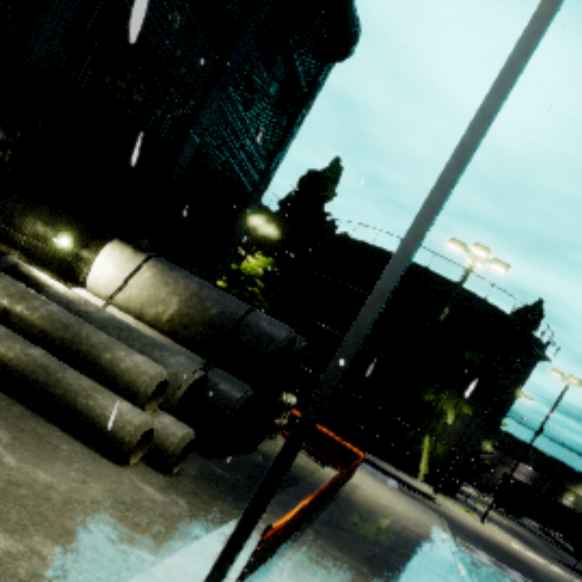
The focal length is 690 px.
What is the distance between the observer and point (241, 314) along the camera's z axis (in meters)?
17.8

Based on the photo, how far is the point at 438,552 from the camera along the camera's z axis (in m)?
20.5

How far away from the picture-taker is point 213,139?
24043 mm

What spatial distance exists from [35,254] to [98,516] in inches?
419

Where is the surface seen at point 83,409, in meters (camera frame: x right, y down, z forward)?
(-3.61, 2.07, 11.51)

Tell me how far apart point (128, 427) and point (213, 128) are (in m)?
14.3

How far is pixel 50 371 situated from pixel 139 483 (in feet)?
8.70

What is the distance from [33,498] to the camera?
7.93 meters

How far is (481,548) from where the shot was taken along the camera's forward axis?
3030 centimetres

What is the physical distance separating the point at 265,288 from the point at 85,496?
132 feet

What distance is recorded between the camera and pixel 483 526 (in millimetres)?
41135

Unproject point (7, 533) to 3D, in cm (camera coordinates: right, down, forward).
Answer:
(-297, 253, 665)

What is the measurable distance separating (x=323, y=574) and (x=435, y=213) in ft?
22.0

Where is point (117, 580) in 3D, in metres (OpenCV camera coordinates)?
(-1.89, 3.18, 7.01)

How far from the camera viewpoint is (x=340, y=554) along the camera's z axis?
43.8 ft

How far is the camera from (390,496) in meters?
28.1

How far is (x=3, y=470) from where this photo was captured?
8.27 m
